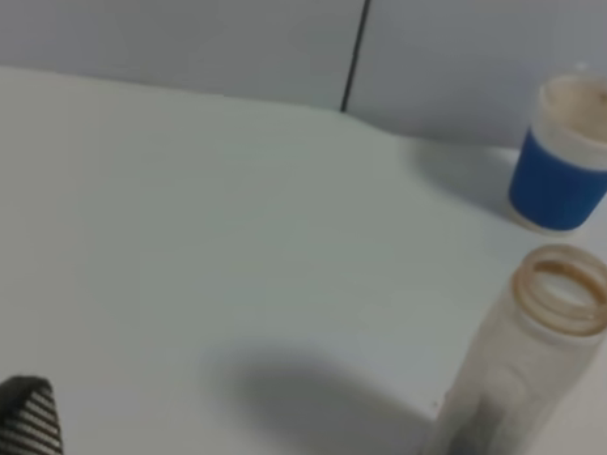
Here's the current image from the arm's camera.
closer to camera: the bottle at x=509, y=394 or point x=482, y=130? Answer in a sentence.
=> Of the two, the bottle at x=509, y=394 and point x=482, y=130, the one nearest the camera is the bottle at x=509, y=394.
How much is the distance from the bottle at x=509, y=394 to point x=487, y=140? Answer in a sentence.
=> The distance separating the bottle at x=509, y=394 and point x=487, y=140 is roughly 37.4 cm.
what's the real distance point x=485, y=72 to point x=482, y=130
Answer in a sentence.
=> Point x=482, y=130 lies at a distance from point x=485, y=72 of about 5.5 cm.
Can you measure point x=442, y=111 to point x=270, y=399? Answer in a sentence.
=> As the crow flies, point x=442, y=111 to point x=270, y=399 is 31.8 cm.
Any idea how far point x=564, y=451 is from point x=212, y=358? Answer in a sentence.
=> Between point x=564, y=451 and point x=212, y=358, the distance is 20.6 cm.
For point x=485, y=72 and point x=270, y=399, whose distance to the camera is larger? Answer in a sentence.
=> When point x=485, y=72 and point x=270, y=399 are compared by camera distance, the farther is point x=485, y=72.
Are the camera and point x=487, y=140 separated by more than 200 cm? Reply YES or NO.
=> NO
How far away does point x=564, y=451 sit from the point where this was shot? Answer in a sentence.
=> From the lens, point x=564, y=451 is about 45.0 cm away.
